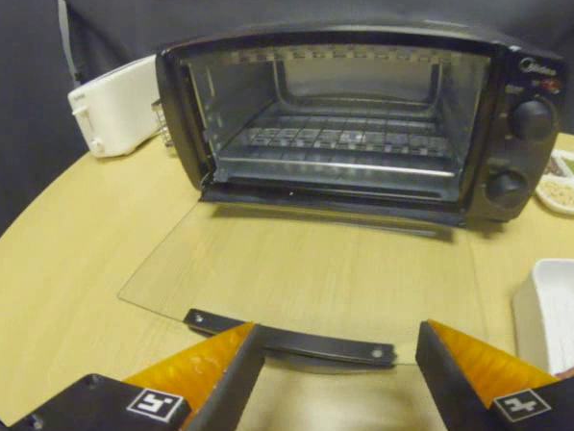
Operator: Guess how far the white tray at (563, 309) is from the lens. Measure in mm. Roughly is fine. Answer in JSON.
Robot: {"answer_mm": 166}
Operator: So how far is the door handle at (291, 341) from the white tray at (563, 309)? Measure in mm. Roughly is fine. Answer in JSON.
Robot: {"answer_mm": 222}
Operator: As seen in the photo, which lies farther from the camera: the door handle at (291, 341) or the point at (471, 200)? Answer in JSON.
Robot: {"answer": "point at (471, 200)"}
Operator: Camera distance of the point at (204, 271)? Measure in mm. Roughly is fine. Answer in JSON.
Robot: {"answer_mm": 281}
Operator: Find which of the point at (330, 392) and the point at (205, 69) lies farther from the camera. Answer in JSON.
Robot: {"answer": "point at (205, 69)"}
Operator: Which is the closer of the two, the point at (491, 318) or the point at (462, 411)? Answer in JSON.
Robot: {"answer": "point at (462, 411)"}
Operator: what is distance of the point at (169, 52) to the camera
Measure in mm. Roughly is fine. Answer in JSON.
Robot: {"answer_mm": 228}
